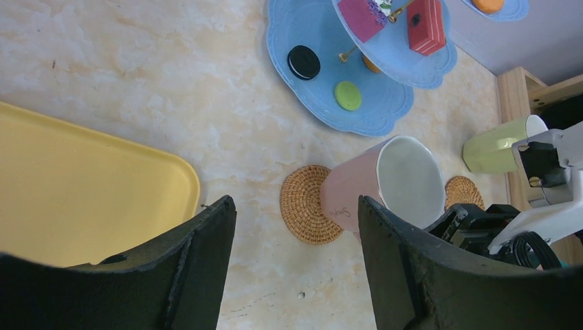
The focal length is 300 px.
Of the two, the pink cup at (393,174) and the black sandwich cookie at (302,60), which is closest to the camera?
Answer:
pink cup
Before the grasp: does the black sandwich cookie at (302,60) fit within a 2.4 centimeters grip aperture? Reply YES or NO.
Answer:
NO
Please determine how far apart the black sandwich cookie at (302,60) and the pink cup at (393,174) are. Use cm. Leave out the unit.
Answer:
19.8
